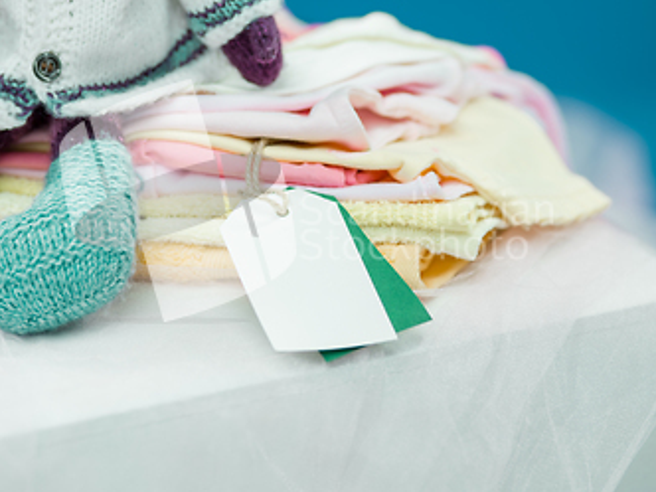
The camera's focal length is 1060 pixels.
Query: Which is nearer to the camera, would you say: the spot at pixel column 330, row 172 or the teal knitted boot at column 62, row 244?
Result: The teal knitted boot at column 62, row 244
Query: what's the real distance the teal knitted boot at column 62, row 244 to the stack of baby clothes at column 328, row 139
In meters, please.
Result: 0.109 m
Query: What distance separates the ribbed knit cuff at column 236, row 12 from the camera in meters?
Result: 0.383 m
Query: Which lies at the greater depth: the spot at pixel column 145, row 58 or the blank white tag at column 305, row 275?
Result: The spot at pixel column 145, row 58
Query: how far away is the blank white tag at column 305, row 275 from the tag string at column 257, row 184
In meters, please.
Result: 0.049 m
